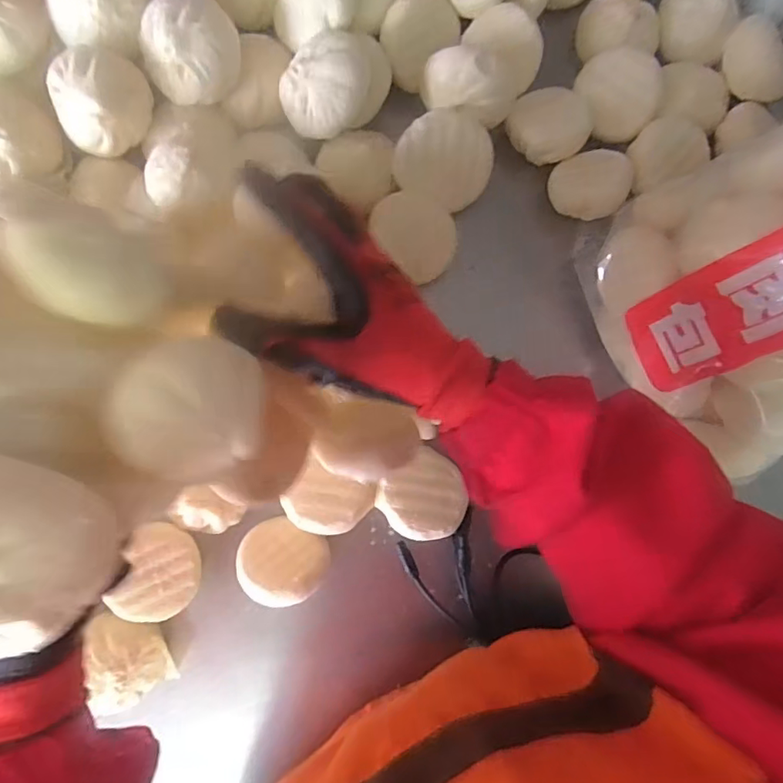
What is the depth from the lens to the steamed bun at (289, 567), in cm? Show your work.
Opposite edges: (235, 562), (330, 562)
True size across the view ≈ 8.1 cm
Apparent size = 330 − 235 = 95 px
Focal length ≈ 550 px
Depth = focal length × true size / apparent size = 550 × 8.1 / 95 = 46.9 cm
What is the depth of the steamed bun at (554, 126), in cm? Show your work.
Opposite edges: (505, 126), (593, 126)
True size across the view ≈ 8.1 cm
Apparent size = 593 − 505 = 88 px
Depth = focal length × true size / apparent size = 550 × 8.1 / 88 = 50.6 cm
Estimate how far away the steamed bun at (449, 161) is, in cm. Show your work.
Opposite edges: (451, 109), (451, 213)
True size across the view ≈ 9.3 cm
Apparent size = 213 − 109 = 104 px
Depth = focal length × true size / apparent size = 550 × 9.3 / 104 = 49.2 cm
